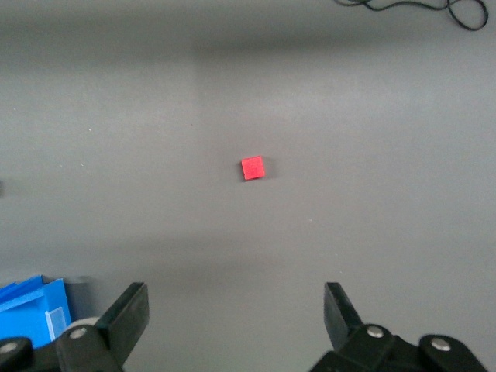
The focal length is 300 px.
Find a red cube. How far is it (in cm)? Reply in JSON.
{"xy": [252, 167], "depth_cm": 55.6}
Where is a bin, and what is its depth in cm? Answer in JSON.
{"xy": [32, 311], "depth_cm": 58.2}
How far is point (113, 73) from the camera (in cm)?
55.0
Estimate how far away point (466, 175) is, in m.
0.555
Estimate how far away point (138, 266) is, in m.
0.594
